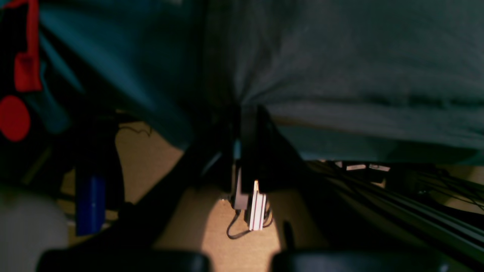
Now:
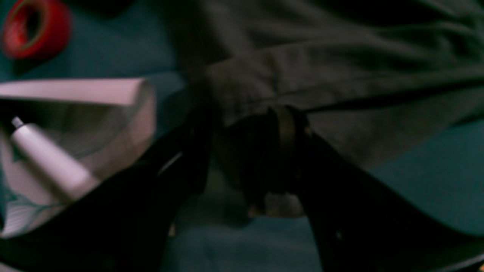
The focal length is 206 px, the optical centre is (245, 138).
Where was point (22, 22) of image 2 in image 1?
out of view
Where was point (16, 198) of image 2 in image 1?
out of view
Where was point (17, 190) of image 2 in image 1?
out of view
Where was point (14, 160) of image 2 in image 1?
out of view
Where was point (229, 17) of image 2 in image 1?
out of view
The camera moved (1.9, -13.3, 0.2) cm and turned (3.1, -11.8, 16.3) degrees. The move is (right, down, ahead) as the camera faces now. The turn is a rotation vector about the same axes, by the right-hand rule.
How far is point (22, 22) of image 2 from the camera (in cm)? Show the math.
In image 1: out of view, so can't triangulate
Depth ≈ 13.4 cm
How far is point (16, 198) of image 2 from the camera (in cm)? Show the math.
In image 1: out of view, so can't triangulate
Depth ≈ 14.3 cm
